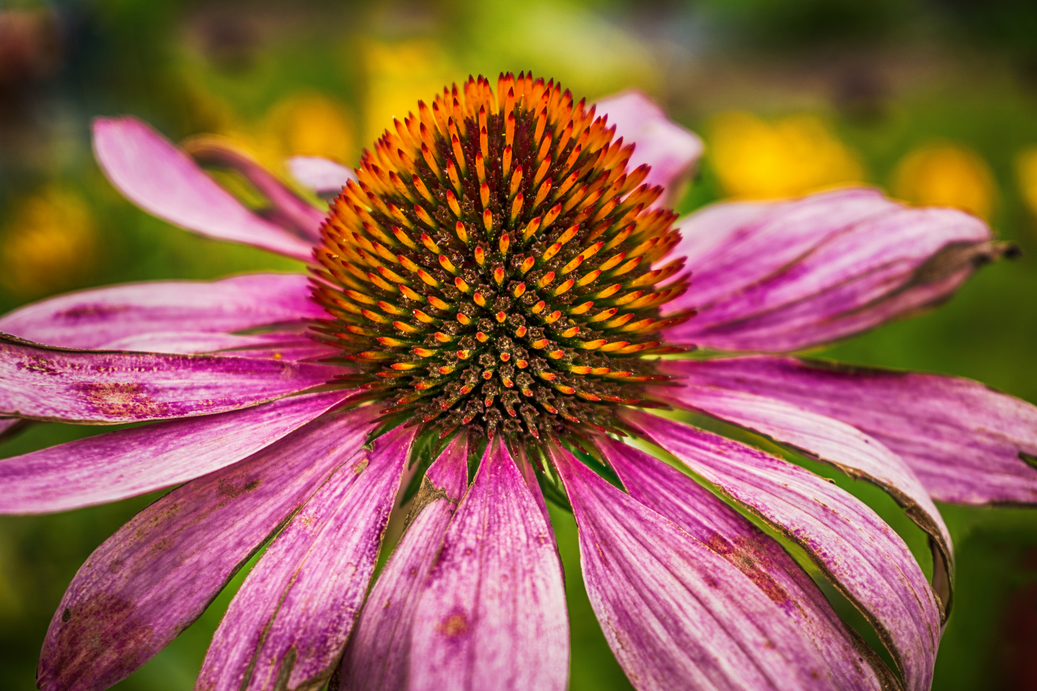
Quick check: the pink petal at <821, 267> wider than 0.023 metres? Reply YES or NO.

NO

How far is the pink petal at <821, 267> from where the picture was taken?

Approx. 0.075 metres

